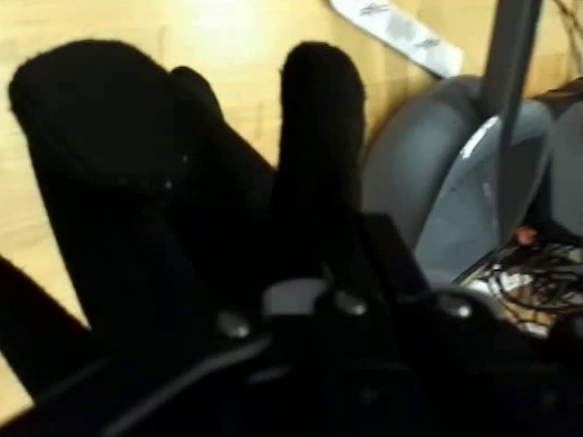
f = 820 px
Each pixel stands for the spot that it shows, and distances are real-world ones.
pixel (250, 18) to pixel (304, 18) straight line: 5.0 cm
depth to pixel (555, 241): 79.8 cm
pixel (411, 284) depth from viewpoint: 14.0 cm
pixel (563, 2)–pixel (411, 284) distance: 72.4 cm
estimated depth of pixel (563, 2): 79.0 cm
